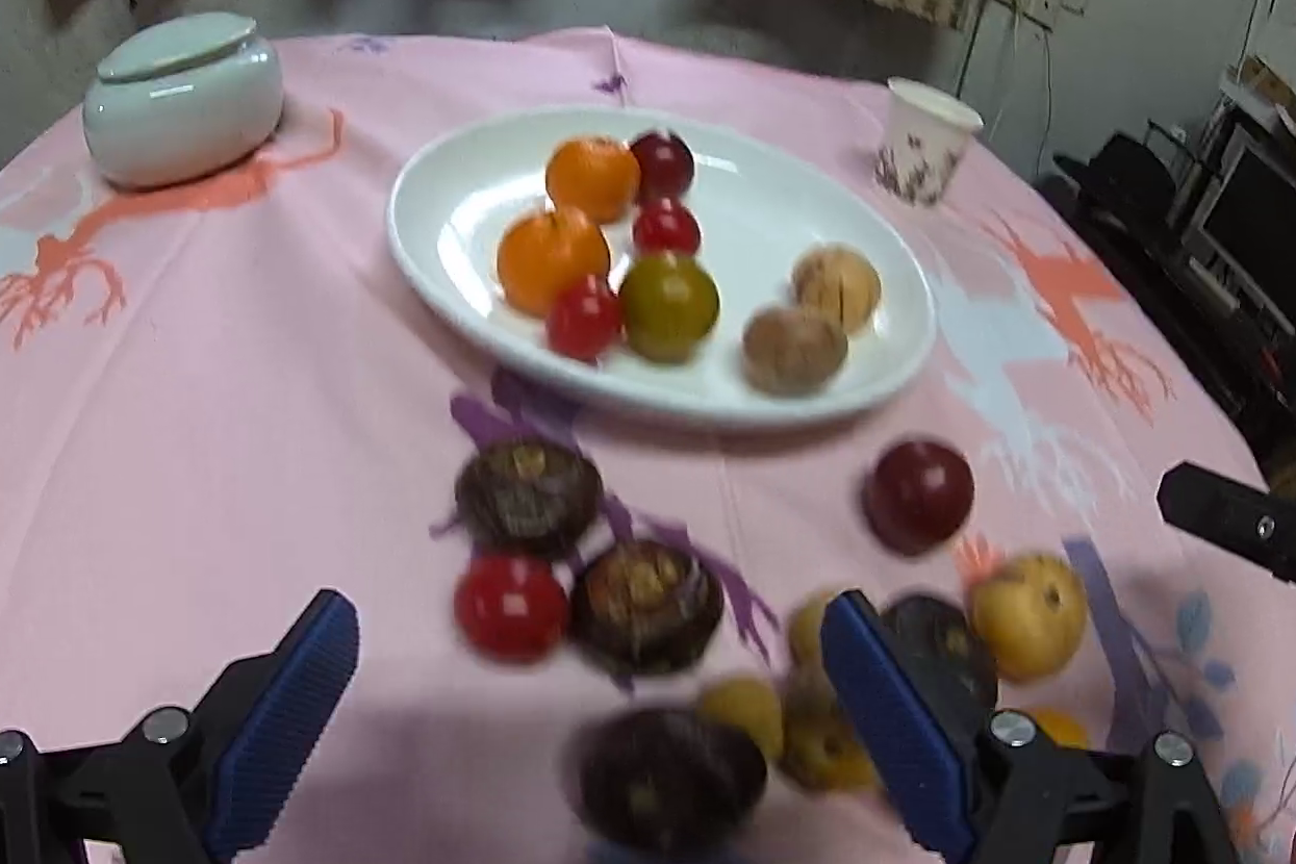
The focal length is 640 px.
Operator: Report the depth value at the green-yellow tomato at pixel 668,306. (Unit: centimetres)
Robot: About 22.6 cm.
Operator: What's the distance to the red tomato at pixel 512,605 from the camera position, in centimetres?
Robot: Around 15.2 cm.
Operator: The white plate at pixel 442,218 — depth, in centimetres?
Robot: That's 28.3 cm.
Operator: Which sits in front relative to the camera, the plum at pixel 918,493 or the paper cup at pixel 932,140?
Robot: The plum is closest.
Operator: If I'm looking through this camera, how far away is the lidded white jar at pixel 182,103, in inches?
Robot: Approximately 10.8 in.
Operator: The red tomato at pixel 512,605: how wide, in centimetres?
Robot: It's about 2.9 cm across.
